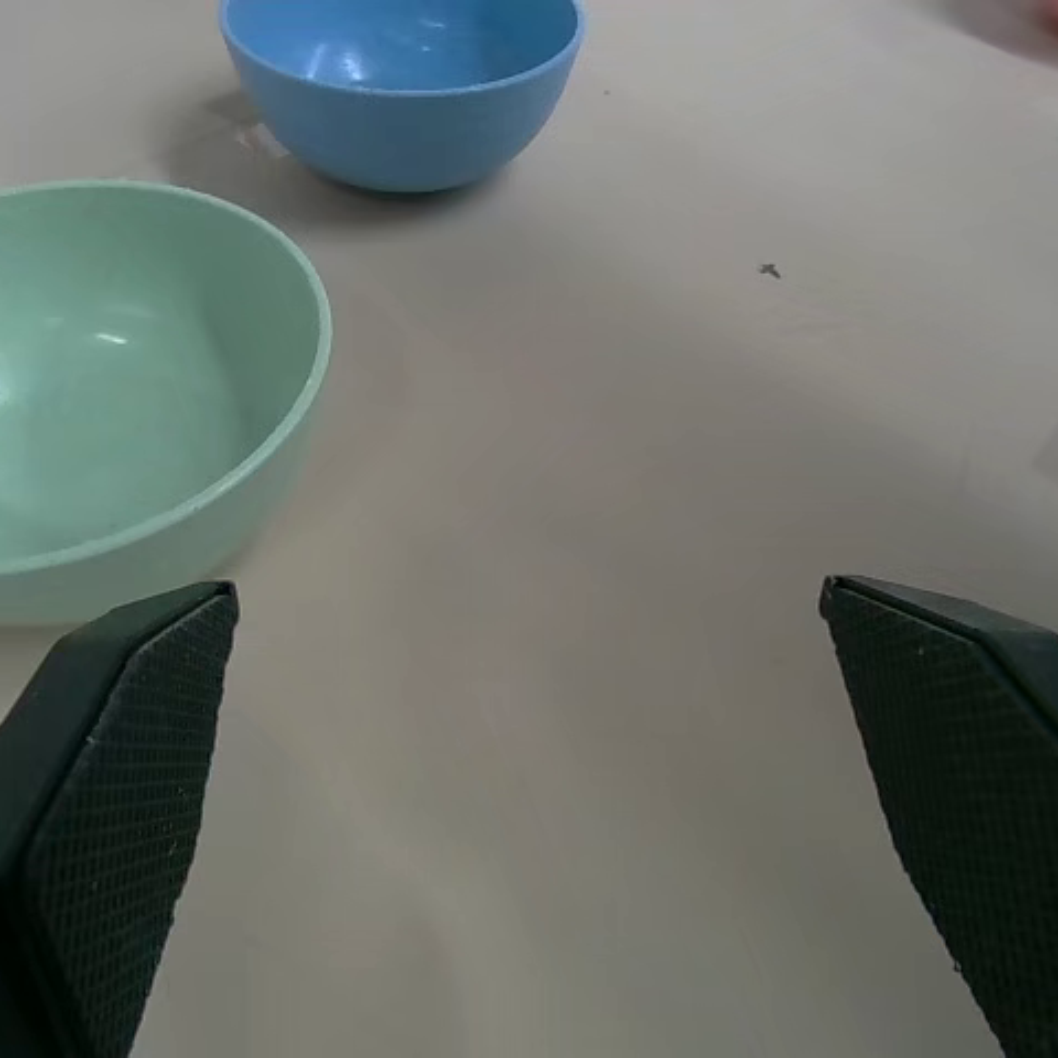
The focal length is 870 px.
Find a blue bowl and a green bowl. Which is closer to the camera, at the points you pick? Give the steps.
Blue bowl: pixel (430, 71), depth ≈ 34.6 cm
Green bowl: pixel (34, 406), depth ≈ 24.1 cm
Comparison: 24.1 < 34.6
Closer to the camera: green bowl
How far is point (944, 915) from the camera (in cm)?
7.8
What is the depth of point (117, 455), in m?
0.24
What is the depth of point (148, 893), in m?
0.07
